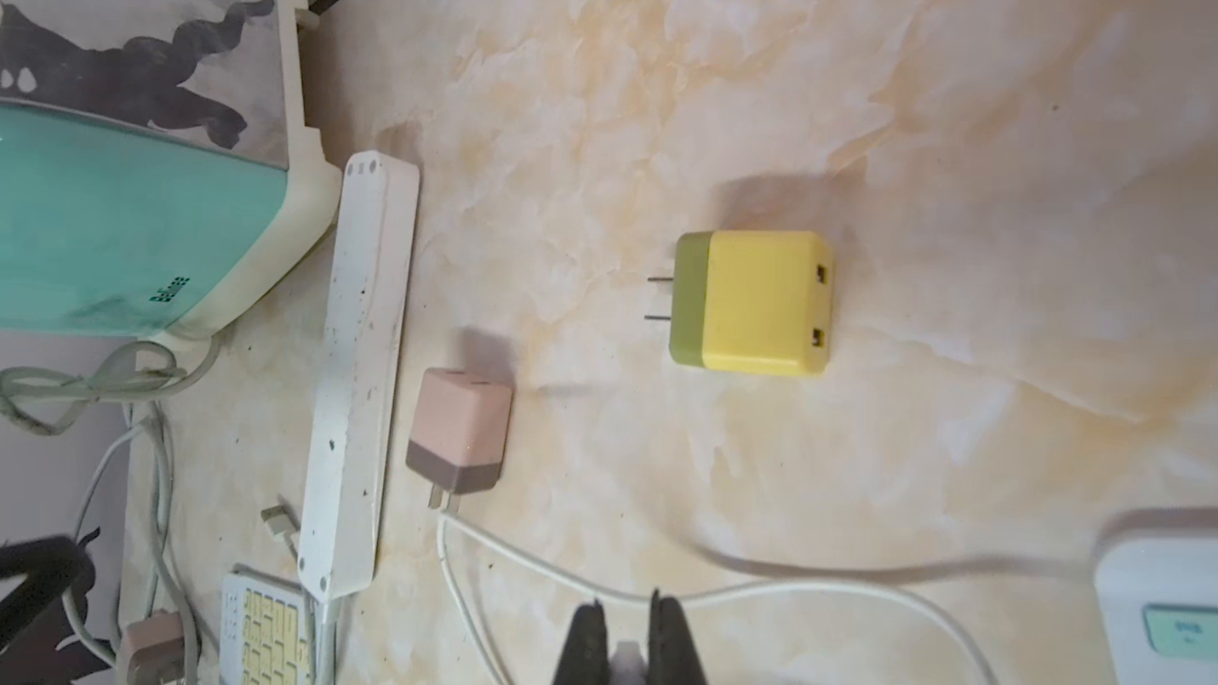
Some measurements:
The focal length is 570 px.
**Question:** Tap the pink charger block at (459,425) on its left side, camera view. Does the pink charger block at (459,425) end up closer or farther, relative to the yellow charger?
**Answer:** Closer.

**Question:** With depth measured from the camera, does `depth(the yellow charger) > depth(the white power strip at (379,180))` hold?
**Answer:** No.

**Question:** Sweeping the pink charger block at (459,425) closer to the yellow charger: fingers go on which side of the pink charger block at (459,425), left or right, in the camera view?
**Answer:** Left.

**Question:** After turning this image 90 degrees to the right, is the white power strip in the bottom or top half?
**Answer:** Top.

